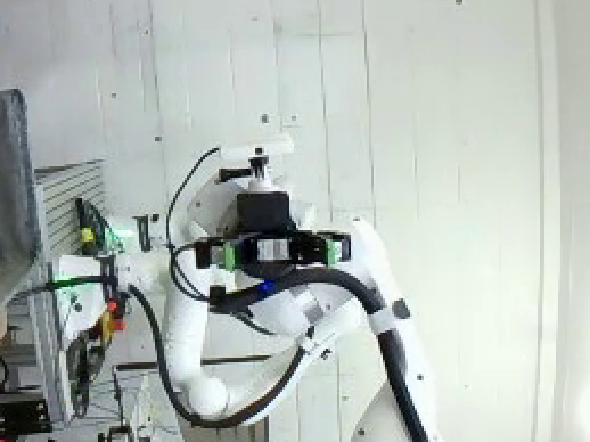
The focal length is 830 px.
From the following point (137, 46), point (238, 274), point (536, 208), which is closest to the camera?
point (238, 274)

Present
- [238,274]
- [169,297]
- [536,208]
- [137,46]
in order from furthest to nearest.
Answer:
[536,208] → [137,46] → [169,297] → [238,274]

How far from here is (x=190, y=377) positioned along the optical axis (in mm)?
1963

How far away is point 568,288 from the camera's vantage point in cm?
353.3

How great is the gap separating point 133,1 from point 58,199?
149.1 centimetres

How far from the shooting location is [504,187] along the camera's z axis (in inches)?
144.45

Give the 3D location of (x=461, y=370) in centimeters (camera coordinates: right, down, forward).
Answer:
(79.2, 68.5, 380.3)

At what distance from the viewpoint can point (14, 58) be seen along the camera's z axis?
337.1 cm

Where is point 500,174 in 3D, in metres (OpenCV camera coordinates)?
(0.924, -0.222, 3.658)

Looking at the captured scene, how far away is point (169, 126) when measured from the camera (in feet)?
11.426

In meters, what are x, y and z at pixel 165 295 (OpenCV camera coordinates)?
(-0.316, 0.179, 1.996)

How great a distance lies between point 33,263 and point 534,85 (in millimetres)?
3066

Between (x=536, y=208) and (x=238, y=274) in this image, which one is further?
(x=536, y=208)

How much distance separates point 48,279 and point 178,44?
69.86 inches

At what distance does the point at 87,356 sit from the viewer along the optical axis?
2.132 meters

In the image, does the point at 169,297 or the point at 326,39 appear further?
the point at 326,39

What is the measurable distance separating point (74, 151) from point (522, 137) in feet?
6.482

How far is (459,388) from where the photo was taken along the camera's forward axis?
12.523 feet

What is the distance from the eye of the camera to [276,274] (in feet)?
2.676

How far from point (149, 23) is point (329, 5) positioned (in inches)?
30.03

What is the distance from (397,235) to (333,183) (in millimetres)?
371

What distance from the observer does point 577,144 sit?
3.327 metres
